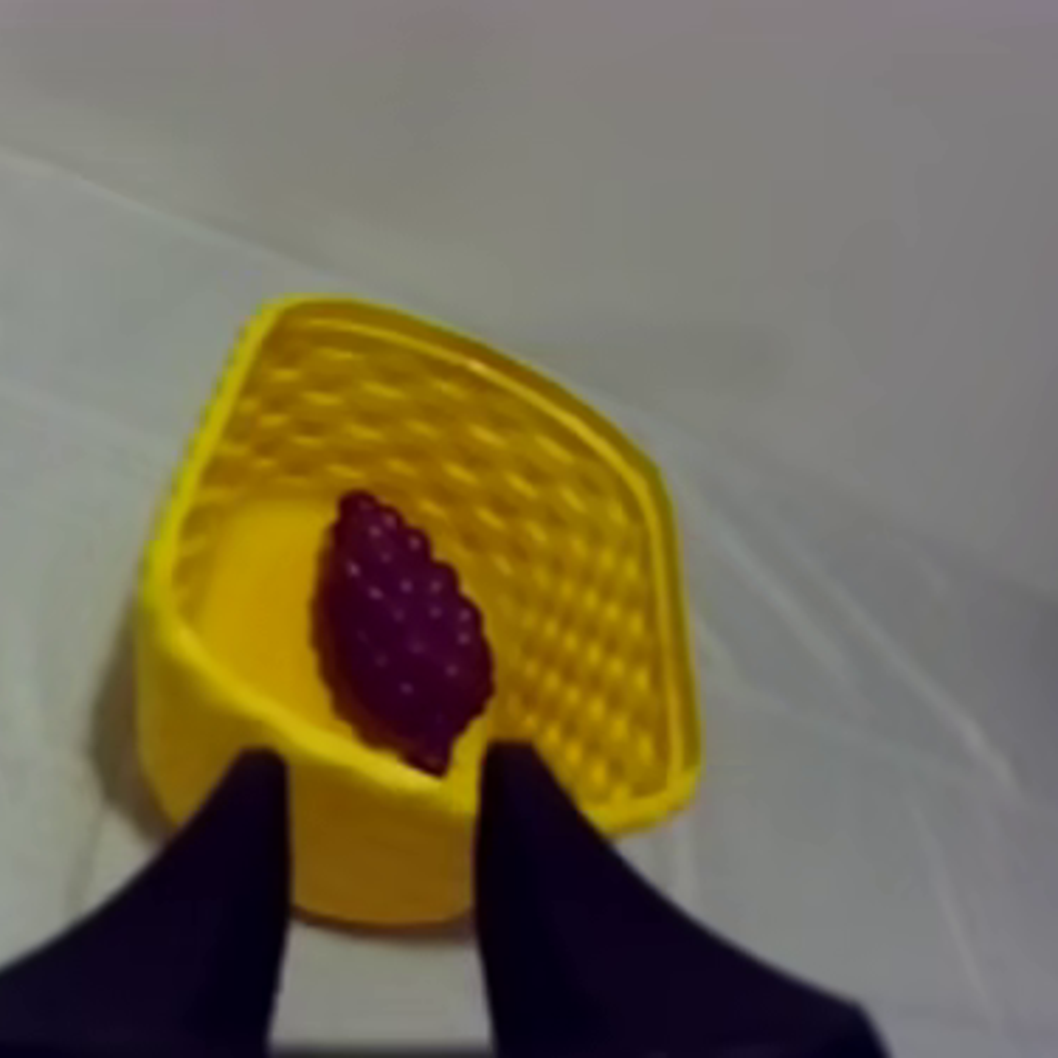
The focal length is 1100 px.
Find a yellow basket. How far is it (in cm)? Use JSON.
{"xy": [189, 507], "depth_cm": 29.0}
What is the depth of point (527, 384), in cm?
41.8
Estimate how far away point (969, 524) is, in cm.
70.5
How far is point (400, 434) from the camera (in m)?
0.432
